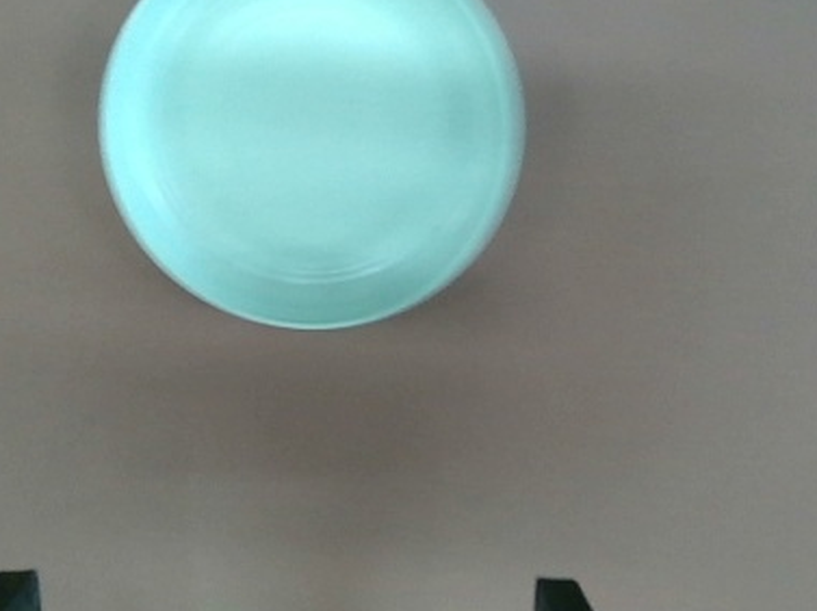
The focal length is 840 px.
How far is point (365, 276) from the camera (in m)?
0.440
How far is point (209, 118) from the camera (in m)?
0.419
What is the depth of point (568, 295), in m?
0.455
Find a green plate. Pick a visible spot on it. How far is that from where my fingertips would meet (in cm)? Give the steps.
Where the fingertips would meet: at (294, 594), depth: about 16.4 cm
Green plate: at (313, 120), depth: about 41.9 cm
Forward = object depth - fingertip depth = 41.9 - 16.4 = 25.5 cm
Right of the fingertips: about -0.8 cm
Down from the fingertips: about -14.4 cm
Total distance = sqrt(forward^2 + right^2 + down^2) = sqrt(25.5^2 + (-0.8)^2 + (-14.4)^2) = 29.3 cm
